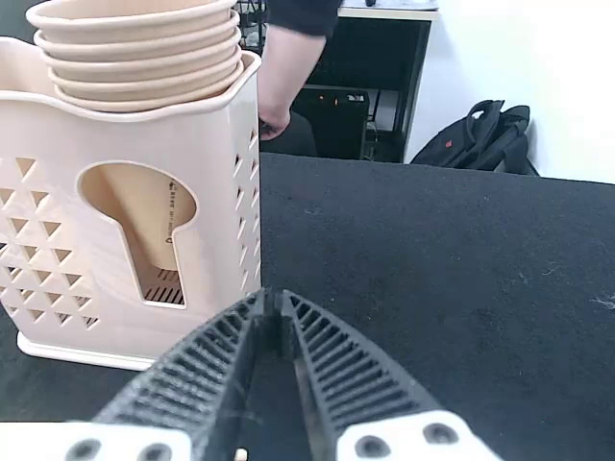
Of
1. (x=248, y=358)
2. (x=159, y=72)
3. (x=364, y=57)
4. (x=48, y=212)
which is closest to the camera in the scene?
(x=248, y=358)

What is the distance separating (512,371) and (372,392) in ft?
0.634

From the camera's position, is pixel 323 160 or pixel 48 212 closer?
pixel 48 212

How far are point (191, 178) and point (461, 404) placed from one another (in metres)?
0.178

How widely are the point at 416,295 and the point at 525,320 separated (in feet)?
0.220

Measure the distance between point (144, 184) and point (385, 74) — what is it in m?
1.615

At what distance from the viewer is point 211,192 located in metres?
0.178

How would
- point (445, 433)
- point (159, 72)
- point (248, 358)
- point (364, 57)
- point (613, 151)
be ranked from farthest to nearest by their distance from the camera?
1. point (364, 57)
2. point (613, 151)
3. point (159, 72)
4. point (248, 358)
5. point (445, 433)

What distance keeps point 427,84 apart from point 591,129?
723 mm

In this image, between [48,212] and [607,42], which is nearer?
[48,212]

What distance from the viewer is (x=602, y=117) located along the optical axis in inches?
41.99

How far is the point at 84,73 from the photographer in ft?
0.501

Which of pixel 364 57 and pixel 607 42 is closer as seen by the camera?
pixel 607 42

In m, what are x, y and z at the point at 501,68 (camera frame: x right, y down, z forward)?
(0.718, -0.566, 1.582)

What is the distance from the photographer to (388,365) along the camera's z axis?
9.6 centimetres

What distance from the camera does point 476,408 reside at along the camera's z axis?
8.93 inches

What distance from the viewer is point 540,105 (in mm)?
1349

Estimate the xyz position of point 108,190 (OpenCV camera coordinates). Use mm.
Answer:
(-85, -15, 193)

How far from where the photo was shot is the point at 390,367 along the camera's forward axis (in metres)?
0.095

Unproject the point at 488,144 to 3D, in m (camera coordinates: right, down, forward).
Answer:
(0.600, -0.260, 1.408)

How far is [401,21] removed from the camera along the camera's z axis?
5.049ft

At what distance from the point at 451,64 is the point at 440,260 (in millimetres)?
1579

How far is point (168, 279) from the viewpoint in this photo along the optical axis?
0.222 metres
